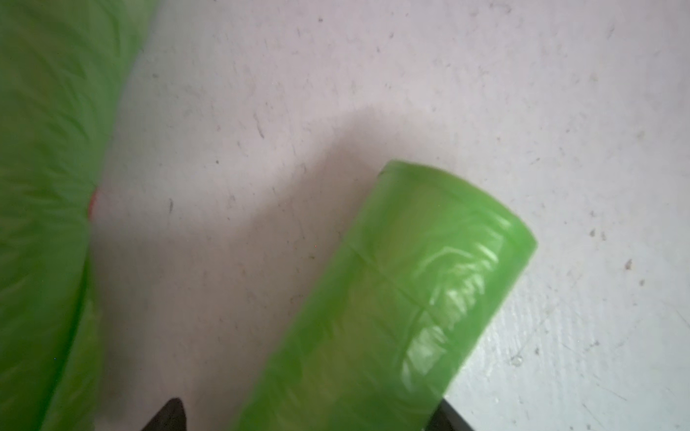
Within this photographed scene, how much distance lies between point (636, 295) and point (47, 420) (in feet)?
0.624

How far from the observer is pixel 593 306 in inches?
5.24

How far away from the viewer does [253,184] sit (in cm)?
9.8

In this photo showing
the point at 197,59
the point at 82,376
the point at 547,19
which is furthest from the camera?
the point at 547,19

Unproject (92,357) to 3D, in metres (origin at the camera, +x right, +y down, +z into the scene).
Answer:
(-0.063, 0.033, 0.073)

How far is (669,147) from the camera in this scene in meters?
0.138

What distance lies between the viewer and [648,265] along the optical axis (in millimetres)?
139

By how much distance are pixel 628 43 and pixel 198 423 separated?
0.617 ft

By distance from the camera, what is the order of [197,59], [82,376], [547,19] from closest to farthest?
1. [82,376]
2. [197,59]
3. [547,19]

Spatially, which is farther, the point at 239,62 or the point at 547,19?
the point at 547,19

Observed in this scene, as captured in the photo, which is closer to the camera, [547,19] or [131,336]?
[131,336]

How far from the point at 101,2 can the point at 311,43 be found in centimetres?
5.5

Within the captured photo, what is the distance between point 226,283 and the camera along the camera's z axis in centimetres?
9.7

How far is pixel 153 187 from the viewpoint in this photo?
0.090 m

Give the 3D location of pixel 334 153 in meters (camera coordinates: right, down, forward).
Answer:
(-0.004, -0.018, 0.104)

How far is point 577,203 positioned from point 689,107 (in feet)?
0.181

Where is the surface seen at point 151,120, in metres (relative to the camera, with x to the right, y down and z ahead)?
(-0.056, -0.026, 0.090)

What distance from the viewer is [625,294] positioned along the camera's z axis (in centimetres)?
13.7

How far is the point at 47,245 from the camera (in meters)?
0.060

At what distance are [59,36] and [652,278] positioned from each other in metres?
0.194

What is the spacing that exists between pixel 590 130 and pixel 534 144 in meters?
0.022

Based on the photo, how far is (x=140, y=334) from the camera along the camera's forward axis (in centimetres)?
9.1

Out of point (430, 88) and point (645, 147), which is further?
point (645, 147)
